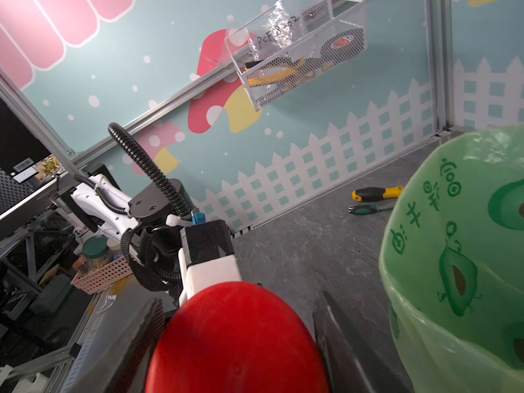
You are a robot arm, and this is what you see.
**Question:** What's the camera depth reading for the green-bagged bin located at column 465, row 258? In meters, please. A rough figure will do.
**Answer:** 0.22 m

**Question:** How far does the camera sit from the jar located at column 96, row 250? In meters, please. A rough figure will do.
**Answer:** 0.75 m

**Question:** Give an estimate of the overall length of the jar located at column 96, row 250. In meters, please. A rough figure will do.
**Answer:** 0.11 m

